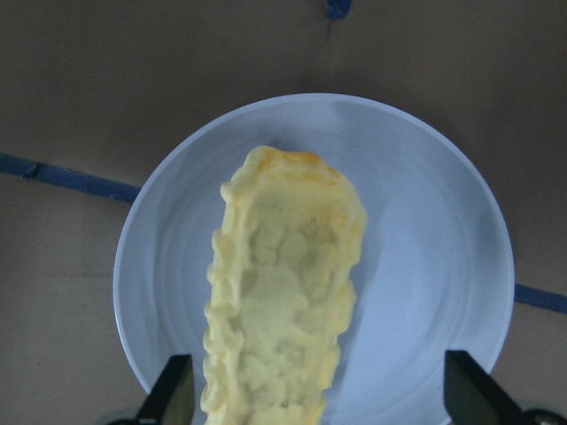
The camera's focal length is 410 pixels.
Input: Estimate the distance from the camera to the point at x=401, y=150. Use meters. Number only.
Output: 0.206
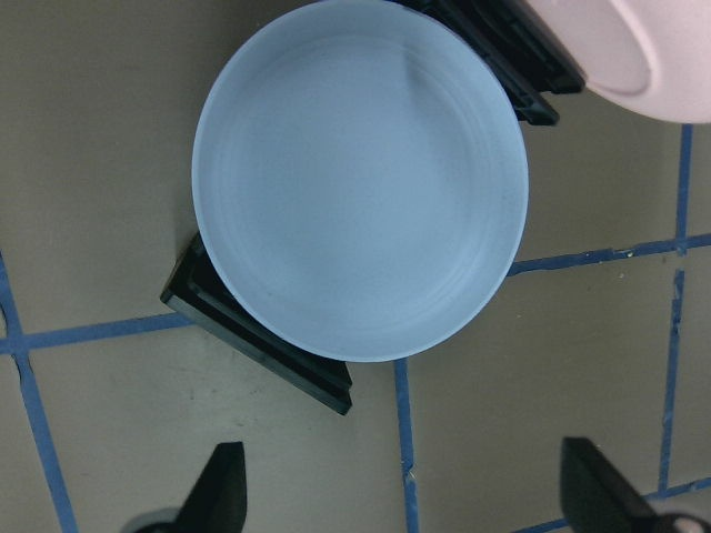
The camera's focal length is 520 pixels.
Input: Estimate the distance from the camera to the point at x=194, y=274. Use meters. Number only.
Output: 0.277
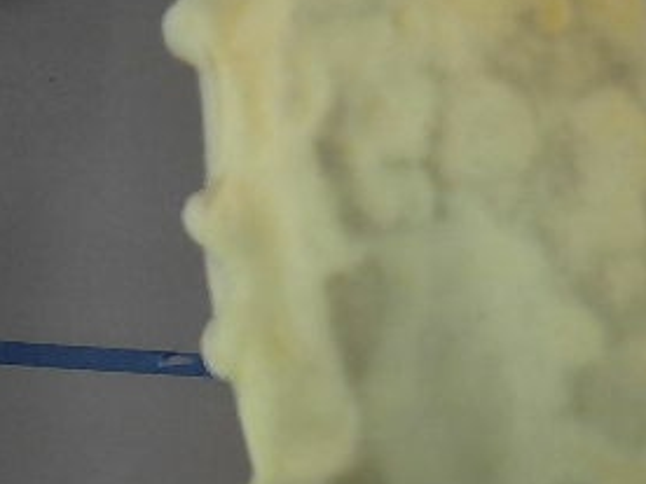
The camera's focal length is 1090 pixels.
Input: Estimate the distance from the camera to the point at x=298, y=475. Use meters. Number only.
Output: 0.120
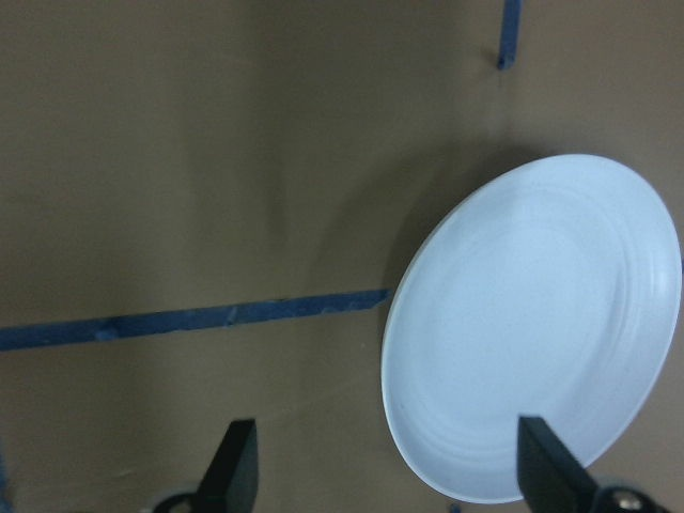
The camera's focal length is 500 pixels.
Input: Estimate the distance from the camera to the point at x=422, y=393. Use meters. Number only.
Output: 0.277
